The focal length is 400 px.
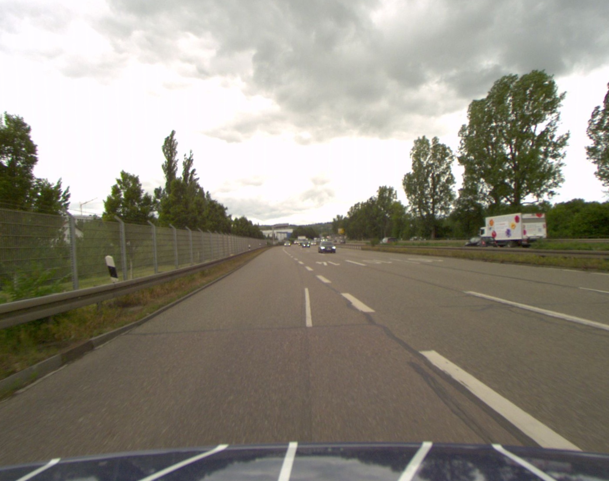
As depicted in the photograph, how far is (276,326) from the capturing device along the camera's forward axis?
299 inches

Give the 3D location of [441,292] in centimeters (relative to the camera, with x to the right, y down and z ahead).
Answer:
(379, 145, 1119)

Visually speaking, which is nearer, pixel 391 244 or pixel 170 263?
pixel 170 263

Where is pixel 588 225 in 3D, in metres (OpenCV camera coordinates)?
(32.62, -1.65, 46.82)

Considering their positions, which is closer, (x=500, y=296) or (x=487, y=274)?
(x=500, y=296)

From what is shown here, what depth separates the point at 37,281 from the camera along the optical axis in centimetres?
662

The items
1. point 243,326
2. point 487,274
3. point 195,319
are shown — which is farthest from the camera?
point 487,274

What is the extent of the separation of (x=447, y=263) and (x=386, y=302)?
43.1 ft

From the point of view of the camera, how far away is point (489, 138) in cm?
5878

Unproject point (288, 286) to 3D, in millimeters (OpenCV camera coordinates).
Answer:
(-637, 1715, 14493)

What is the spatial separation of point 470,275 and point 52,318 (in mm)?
14155

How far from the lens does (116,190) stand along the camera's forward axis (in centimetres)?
1778

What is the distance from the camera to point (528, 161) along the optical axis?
54024 mm

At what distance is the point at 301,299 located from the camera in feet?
37.2

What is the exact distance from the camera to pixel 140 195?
17961 millimetres

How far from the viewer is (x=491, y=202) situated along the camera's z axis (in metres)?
65.7

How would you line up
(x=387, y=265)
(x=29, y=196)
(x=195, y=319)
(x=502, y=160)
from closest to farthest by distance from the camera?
(x=195, y=319), (x=29, y=196), (x=387, y=265), (x=502, y=160)

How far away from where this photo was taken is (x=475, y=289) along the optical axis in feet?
38.1

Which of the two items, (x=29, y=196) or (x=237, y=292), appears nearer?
(x=29, y=196)

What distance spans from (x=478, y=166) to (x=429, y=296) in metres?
59.1

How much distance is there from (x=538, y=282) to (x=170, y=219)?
20.8 m

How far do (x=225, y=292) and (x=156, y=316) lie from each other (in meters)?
4.27

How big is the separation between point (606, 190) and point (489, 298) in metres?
43.3
